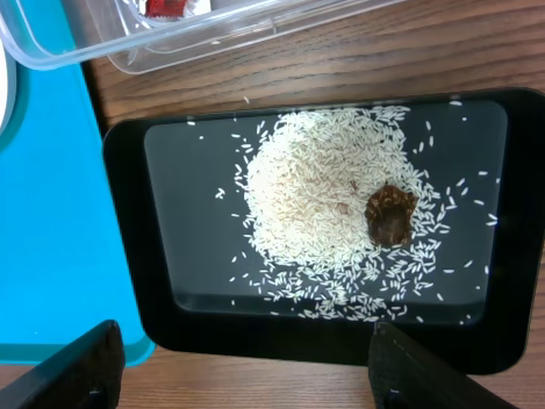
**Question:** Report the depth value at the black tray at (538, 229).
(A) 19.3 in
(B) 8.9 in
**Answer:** B

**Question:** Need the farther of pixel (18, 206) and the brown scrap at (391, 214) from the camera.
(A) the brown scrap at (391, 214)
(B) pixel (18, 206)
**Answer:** B

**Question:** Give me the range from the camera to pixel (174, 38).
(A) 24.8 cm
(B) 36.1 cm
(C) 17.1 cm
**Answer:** A

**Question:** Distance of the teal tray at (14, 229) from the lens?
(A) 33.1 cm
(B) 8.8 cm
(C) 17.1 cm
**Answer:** A

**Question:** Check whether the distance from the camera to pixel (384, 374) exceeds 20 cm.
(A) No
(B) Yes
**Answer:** A

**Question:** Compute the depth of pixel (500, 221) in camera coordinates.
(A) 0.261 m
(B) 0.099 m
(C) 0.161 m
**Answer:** A

